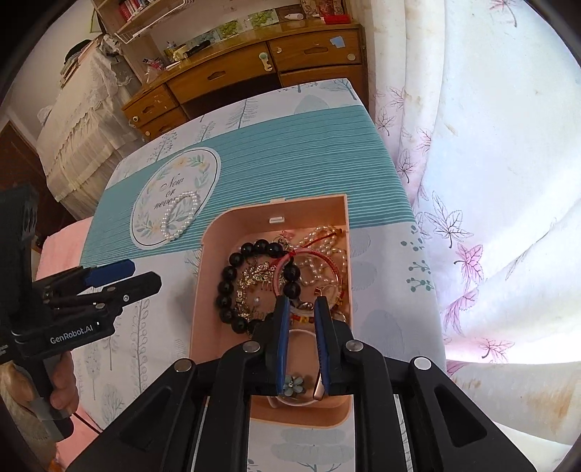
| extra camera distance the surface at (214, 107) compared to the surface at (234, 277) | 614 millimetres |
| the surface at (321, 161) depth value | 263 millimetres |
| the surface at (428, 287) depth (from camera) | 176 millimetres |
| the surface at (433, 260) distance from lens | 399 millimetres |
| farther object (the surface at (307, 376) | the surface at (293, 215)) | the surface at (293, 215) |
| direct distance the surface at (234, 277)–the surface at (307, 376) | 116 millimetres |
| spatial distance the surface at (321, 161) to the surface at (293, 215) | 104 millimetres |
